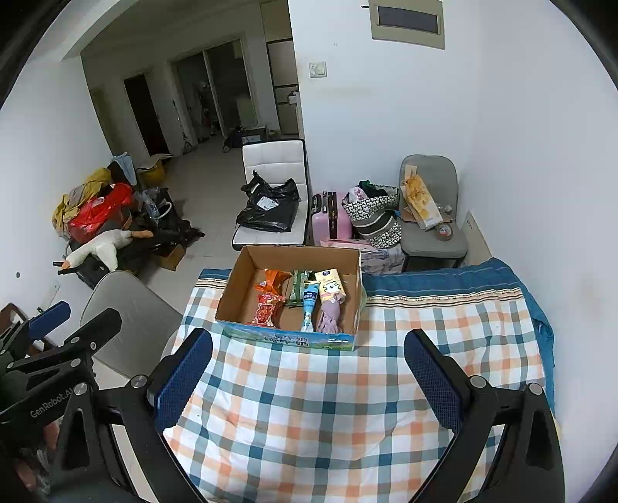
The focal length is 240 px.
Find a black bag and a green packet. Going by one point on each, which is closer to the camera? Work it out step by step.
Black bag: pixel (271, 208), depth ≈ 136.1 cm
Green packet: pixel (294, 301), depth ≈ 63.7 cm
Depths: 63.7 < 136.1
Answer: green packet
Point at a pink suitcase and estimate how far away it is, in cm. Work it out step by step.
Pixel: (331, 222)
Opposite edges: (311, 220), (346, 213)
Apparent size = √((346 − 311)² + (220 − 213)²) = 36 px
Actual size ≈ 18.9 cm
Depth = focal length × actual size ÷ apparent size = 240 × 18.9 ÷ 36 = 126.0 cm
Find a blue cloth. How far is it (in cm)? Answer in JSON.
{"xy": [125, 163], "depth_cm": 158.1}
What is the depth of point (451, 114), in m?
0.924
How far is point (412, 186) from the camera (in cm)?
119.1
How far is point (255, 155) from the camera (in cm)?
132.0
